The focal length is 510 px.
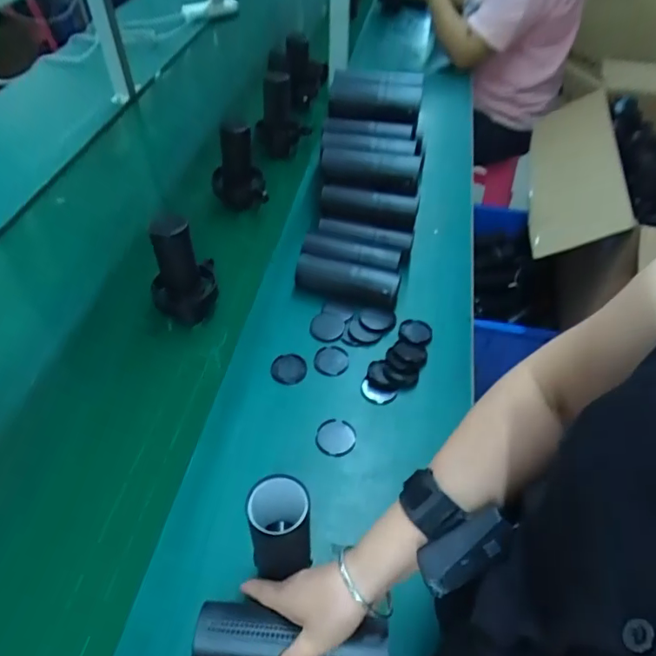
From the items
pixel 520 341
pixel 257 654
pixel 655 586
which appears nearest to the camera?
pixel 655 586

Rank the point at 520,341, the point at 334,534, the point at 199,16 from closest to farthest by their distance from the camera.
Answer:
1. the point at 334,534
2. the point at 520,341
3. the point at 199,16

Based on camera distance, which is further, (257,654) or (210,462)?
(210,462)

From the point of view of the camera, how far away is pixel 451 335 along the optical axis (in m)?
1.313

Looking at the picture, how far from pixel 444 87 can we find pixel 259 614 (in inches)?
53.79

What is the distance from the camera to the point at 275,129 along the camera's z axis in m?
1.111

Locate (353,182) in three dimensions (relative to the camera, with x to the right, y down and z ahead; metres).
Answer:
(0.042, -0.245, 0.857)

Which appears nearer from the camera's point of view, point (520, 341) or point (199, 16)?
point (520, 341)

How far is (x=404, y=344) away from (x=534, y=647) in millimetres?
521

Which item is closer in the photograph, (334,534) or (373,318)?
(334,534)

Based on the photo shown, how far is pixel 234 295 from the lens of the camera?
923 millimetres

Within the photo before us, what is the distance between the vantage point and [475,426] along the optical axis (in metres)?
0.408

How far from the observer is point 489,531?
1.151 feet

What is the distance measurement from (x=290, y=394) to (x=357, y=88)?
629 mm

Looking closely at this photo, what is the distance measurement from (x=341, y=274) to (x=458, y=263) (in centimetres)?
44.5

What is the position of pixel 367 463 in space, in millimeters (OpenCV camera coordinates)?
(48, 167, 627)

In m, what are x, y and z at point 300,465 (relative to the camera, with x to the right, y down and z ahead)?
(-0.034, 0.167, 0.618)

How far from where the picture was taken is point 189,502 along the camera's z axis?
2.016 ft

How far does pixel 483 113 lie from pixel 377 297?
50.86 inches

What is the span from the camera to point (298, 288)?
82.0 centimetres

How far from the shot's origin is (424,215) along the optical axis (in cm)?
96.1

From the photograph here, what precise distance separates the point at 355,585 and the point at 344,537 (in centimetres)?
19.0

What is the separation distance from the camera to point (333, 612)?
392 mm
